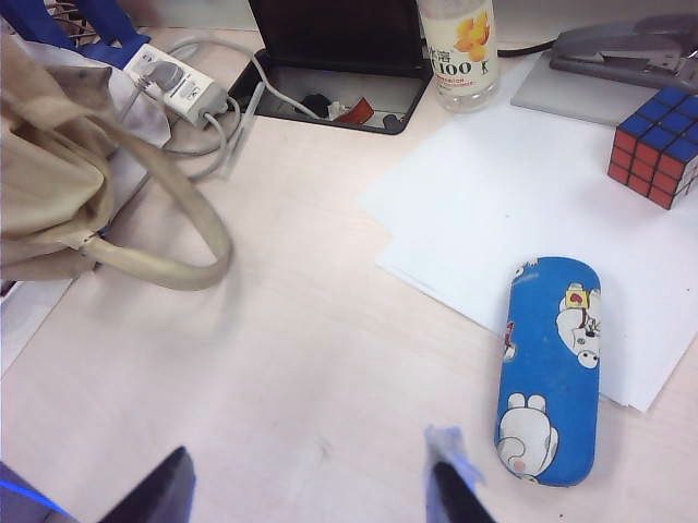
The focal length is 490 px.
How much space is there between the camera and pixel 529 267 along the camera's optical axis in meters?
0.380

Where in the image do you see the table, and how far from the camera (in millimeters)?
(284, 360), 433 millimeters

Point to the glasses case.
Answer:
(548,371)

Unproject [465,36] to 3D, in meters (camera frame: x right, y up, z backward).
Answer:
(0.099, 0.201, -0.448)

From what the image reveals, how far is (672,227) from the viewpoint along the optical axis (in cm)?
39.4

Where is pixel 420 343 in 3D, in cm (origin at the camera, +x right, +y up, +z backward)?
(5.3, -6.9, -40.5)

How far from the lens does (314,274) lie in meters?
0.471

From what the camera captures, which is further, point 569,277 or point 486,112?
point 486,112

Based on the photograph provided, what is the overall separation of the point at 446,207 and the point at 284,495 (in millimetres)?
282

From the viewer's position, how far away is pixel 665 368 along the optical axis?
0.343 metres

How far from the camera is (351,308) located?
44.0cm

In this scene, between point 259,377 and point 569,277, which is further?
point 259,377

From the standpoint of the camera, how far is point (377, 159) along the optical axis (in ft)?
1.723

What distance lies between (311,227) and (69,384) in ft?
0.925

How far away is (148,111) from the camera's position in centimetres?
64.1

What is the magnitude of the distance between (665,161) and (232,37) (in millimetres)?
608

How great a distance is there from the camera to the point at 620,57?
0.468 m

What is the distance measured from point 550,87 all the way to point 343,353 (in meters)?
0.337

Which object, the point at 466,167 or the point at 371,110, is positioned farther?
the point at 371,110
